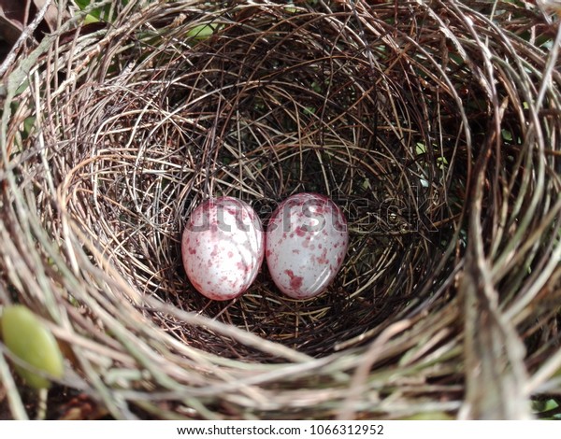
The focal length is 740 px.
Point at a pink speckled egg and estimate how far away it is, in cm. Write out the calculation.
Location: (306, 245)
Edge pixels: (295, 298), (314, 193)
Size in the image = sqrt((314 - 295)^2 + (298 - 193)^2) = 107 px
True size: about 2.0 cm
Depth = focal length * true size / size in the image = 740 * 2.0 / 107 = 13.8 cm
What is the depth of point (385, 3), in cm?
13.9
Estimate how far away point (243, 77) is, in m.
0.152
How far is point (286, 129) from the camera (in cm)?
15.6
